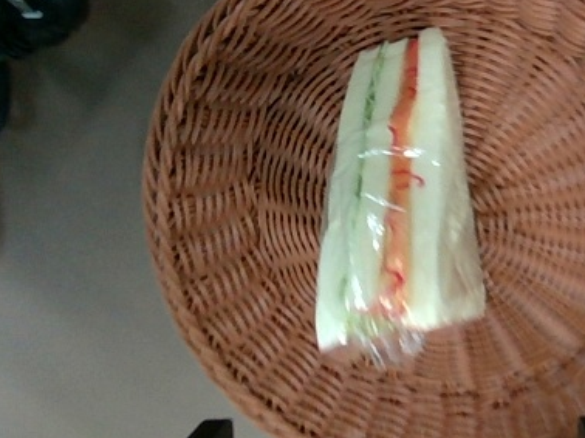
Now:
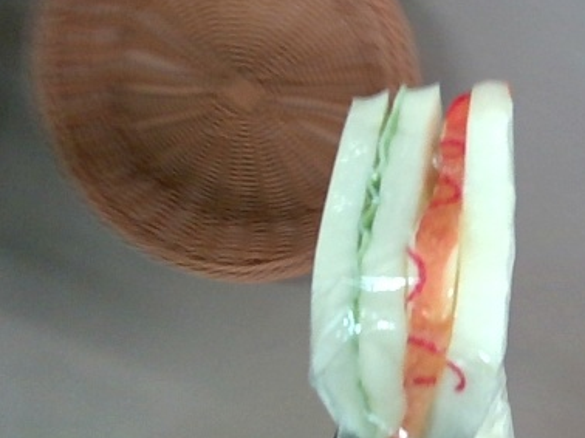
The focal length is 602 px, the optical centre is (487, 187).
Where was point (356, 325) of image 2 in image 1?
moved
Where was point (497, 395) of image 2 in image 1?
moved
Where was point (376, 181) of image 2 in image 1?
moved
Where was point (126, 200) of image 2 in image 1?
[222, 307]
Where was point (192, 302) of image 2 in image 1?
[256, 437]
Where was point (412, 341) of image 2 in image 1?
moved
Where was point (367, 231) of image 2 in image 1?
moved
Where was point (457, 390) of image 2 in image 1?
moved
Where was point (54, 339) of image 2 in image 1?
[56, 419]
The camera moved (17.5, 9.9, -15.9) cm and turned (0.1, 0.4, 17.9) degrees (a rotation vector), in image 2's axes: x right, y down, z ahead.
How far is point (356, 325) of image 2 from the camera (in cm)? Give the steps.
Match in image 1: it moved, so can't triangulate
Depth: about 12.6 cm
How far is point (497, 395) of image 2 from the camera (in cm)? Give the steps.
Match in image 1: it moved, so can't triangulate
Depth: about 12.8 cm
